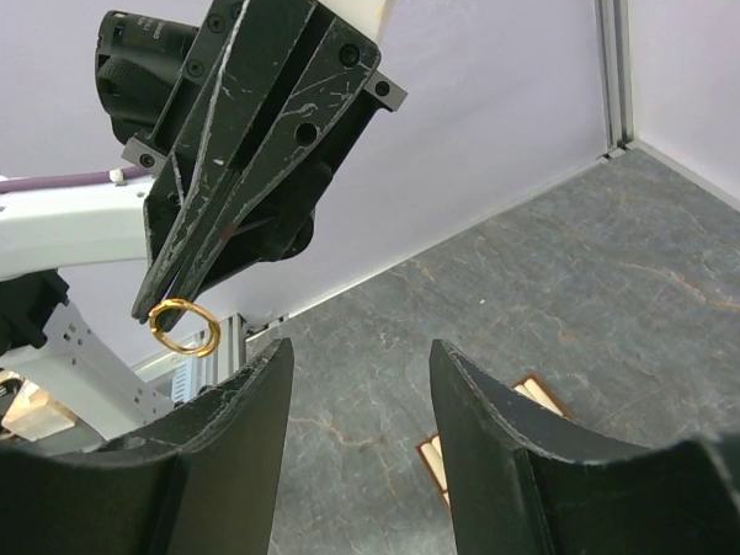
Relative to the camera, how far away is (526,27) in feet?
2.199

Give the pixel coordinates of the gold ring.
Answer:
(182, 327)

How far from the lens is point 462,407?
3.90 inches

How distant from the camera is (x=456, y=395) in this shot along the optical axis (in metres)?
0.105

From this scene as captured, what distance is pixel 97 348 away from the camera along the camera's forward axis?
453 mm

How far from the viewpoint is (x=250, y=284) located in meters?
0.840

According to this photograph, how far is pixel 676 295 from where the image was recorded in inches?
21.68

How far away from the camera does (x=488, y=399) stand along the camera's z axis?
3.72 inches

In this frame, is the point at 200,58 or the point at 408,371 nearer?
the point at 200,58

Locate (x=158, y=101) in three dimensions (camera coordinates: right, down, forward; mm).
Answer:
(-110, -91, 248)

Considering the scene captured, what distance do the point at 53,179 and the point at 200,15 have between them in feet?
1.127

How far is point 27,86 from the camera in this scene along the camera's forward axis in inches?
22.35

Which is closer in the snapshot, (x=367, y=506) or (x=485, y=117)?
(x=367, y=506)

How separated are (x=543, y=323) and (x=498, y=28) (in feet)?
1.333

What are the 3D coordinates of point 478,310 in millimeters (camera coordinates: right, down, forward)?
(147, 45, 654)

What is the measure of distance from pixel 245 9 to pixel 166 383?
2.547 ft

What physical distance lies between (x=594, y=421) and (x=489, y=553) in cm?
47.8

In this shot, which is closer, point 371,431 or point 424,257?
point 371,431
